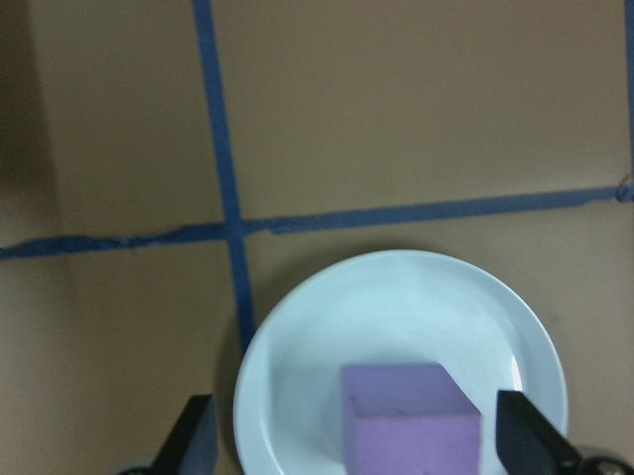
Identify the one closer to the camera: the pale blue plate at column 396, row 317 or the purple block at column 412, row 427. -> the purple block
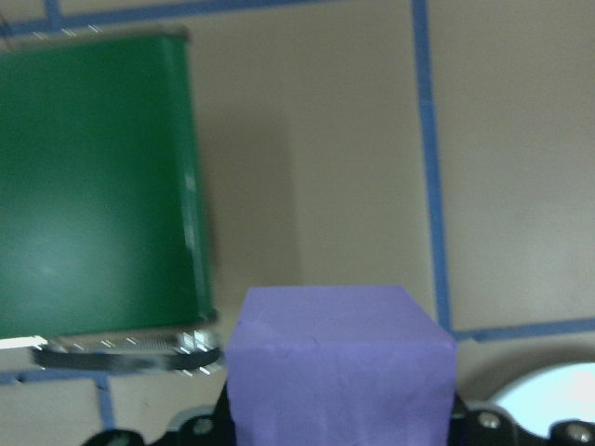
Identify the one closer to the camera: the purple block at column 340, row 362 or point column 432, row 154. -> the purple block at column 340, row 362
